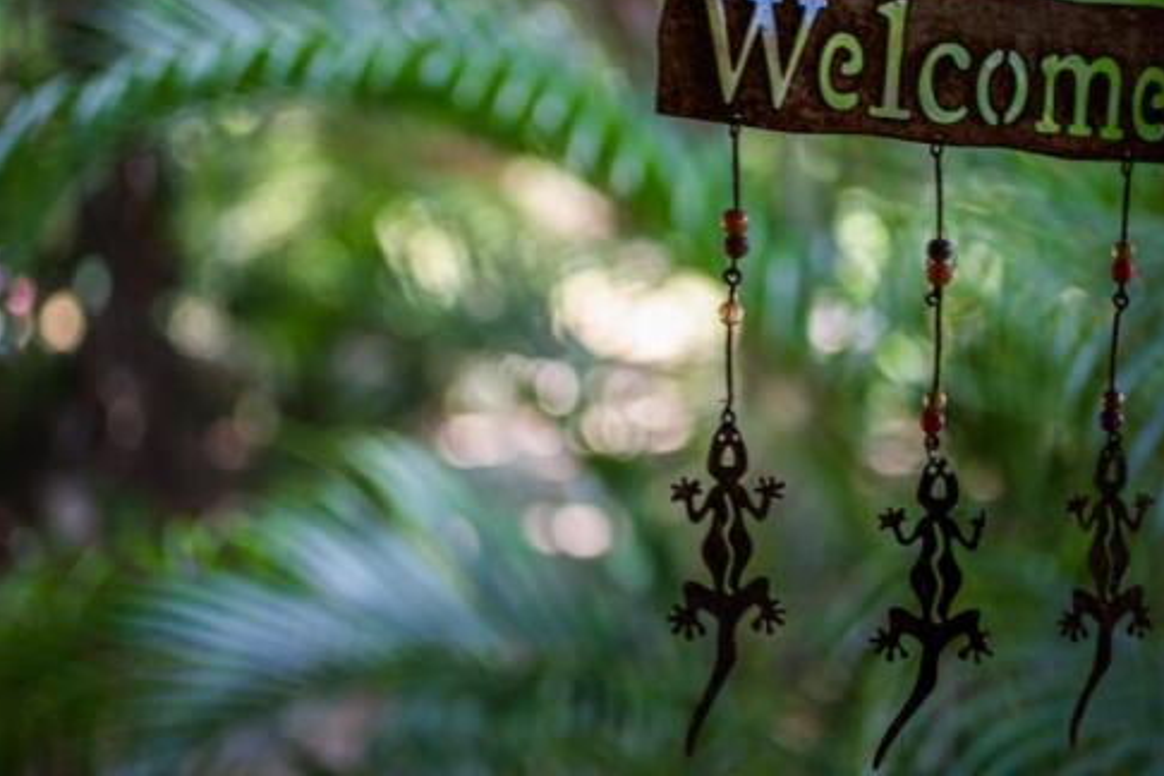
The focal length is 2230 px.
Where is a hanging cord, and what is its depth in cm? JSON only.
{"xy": [935, 307], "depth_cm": 109.3}
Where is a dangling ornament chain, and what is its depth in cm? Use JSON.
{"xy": [729, 492], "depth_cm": 102.0}
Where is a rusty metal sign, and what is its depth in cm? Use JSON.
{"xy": [925, 61], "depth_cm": 101.5}
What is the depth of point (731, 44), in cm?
99.5
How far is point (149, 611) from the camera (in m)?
1.64
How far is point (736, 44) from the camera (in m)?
0.99
